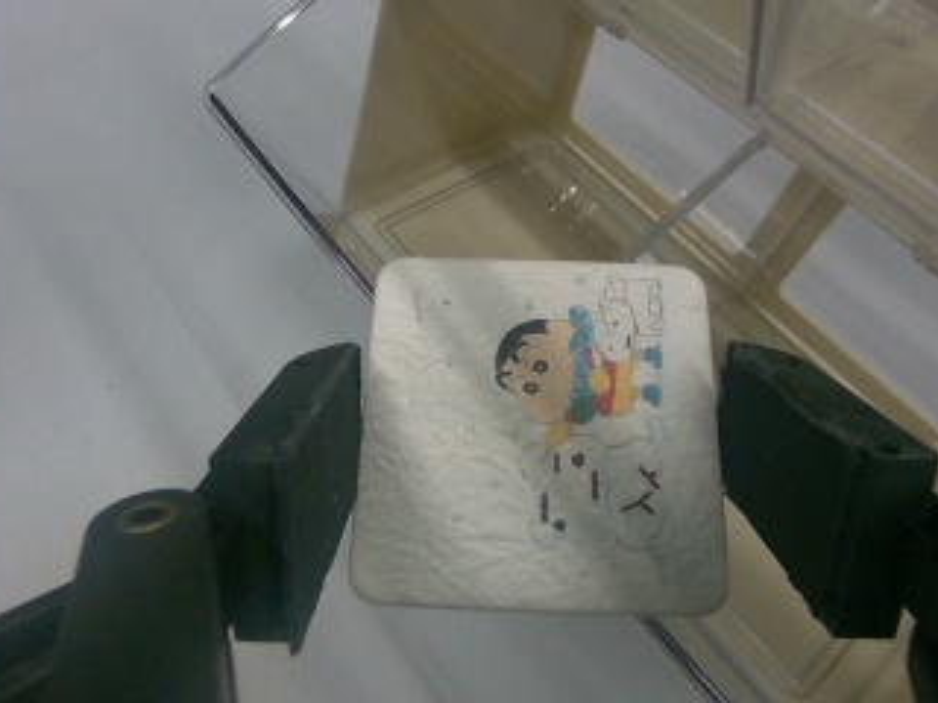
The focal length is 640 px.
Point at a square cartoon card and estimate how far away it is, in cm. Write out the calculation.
Position in the image: (540, 493)
Opposite edges: (365, 430), (716, 441)
Span in the image = √((716 - 365)² + (441 - 430)²) = 351 px
True span ≈ 4.9 cm
Distance = focal length · true span / span in the image = 640 · 4.9 / 351 = 8.9 cm
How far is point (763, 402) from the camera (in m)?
0.08
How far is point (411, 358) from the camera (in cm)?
9.2
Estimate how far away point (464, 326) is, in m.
0.09
